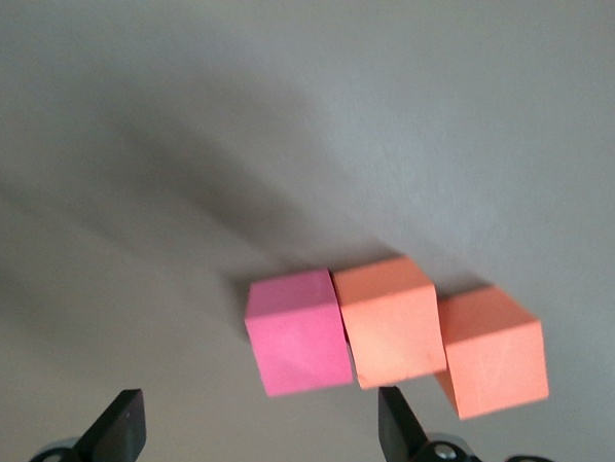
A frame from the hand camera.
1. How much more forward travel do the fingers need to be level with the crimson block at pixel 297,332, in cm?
8.9 centimetres
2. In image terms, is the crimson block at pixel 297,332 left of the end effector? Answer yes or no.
no
